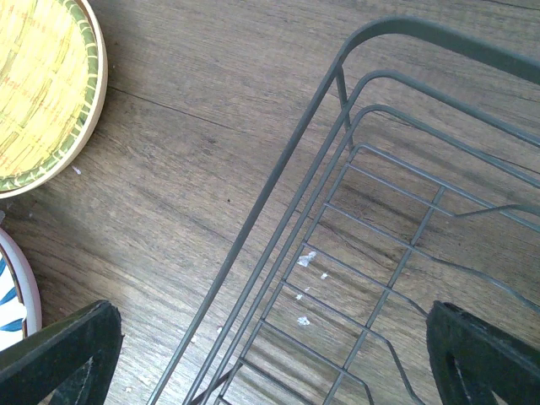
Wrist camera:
Tell me which is closer to the gripper: the yellow-orange grid-patterned plate @ (53,56) or the dish rack @ (526,69). the dish rack
